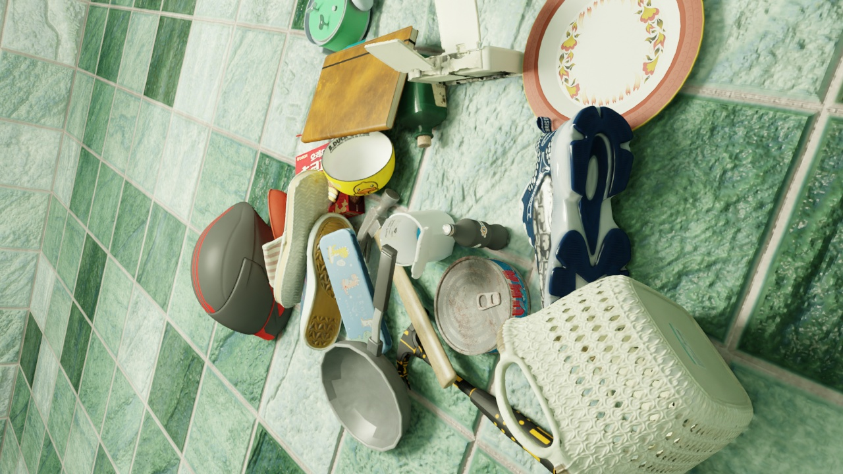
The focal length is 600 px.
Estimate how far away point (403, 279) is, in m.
0.89
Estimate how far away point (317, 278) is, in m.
1.00
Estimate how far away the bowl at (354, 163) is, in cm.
97.7
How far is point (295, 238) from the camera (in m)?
1.00
